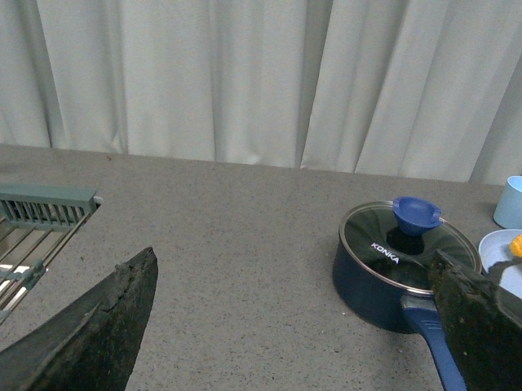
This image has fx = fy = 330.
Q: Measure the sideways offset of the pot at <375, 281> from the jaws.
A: Estimate: 0.120 metres to the right.
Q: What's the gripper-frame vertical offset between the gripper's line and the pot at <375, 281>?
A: A correction of 0.195 metres down.
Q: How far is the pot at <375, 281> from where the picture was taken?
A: Roughly 0.366 metres from the viewpoint.
